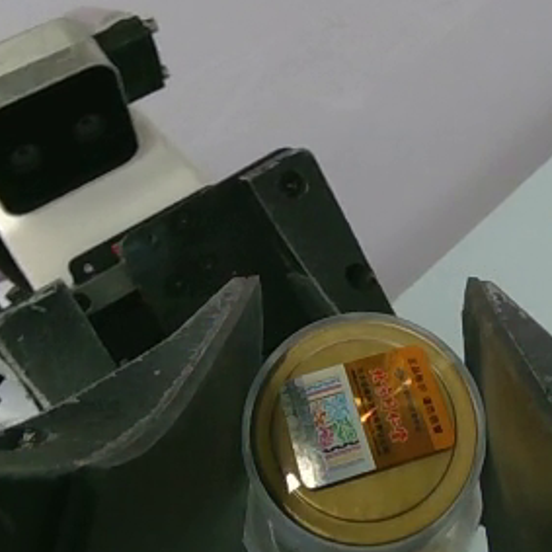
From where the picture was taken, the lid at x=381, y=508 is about 111 mm away.
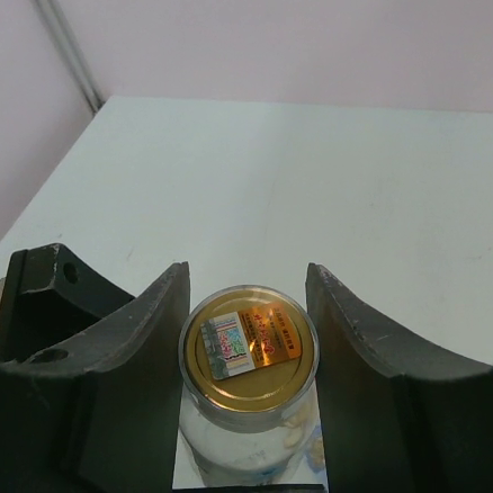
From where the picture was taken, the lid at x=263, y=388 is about 111 mm away.
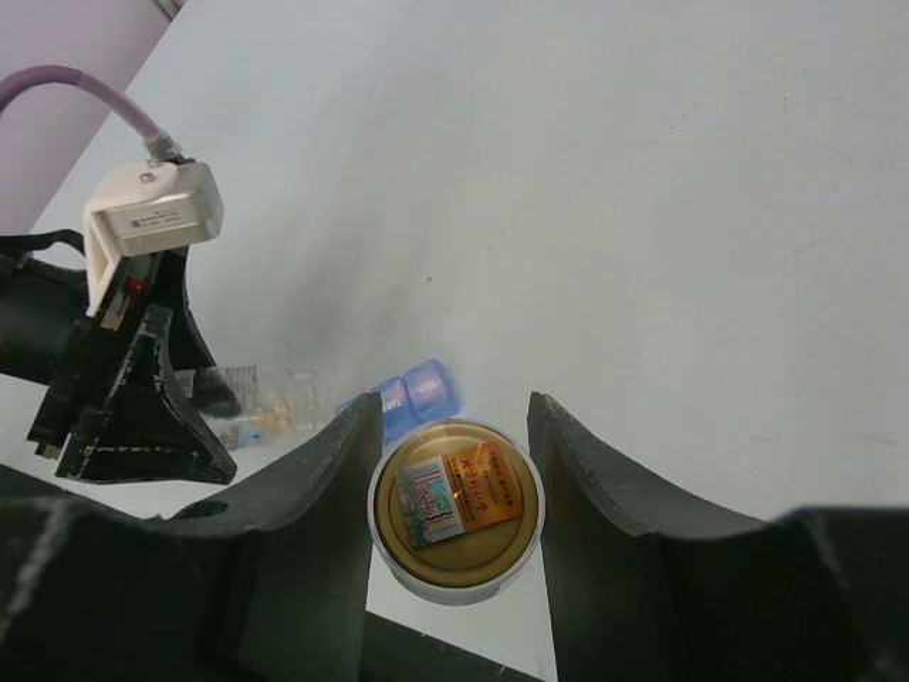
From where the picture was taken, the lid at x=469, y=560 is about 111 mm away.
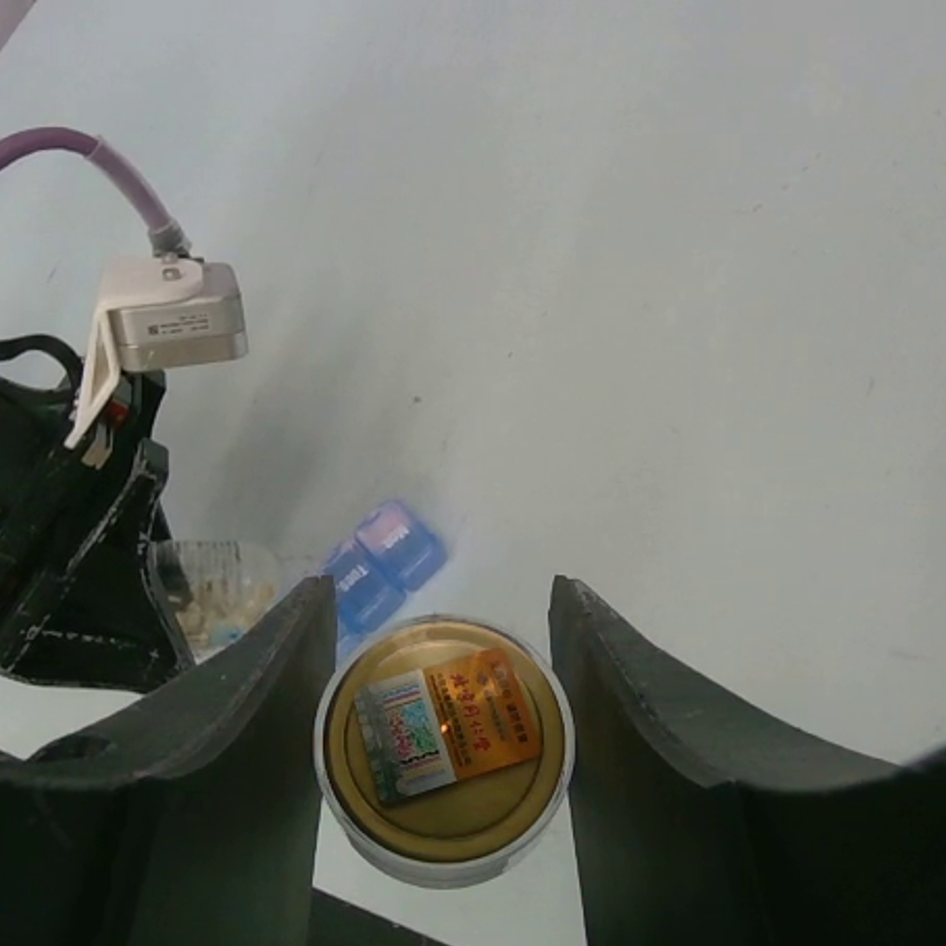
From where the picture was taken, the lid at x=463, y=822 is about 111 mm away.
